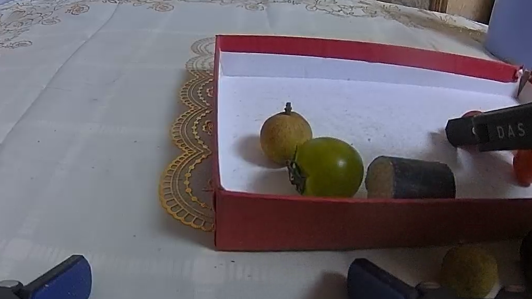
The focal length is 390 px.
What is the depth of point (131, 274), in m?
0.156
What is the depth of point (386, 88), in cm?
30.1
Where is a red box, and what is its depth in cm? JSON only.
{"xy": [412, 88], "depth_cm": 30.5}
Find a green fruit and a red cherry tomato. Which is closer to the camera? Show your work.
Green fruit: pixel (324, 168), depth: about 17.1 cm
Red cherry tomato: pixel (528, 164), depth: about 20.0 cm
Compare the depths: 17.1 < 20.0
Closer: green fruit
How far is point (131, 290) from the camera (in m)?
0.149
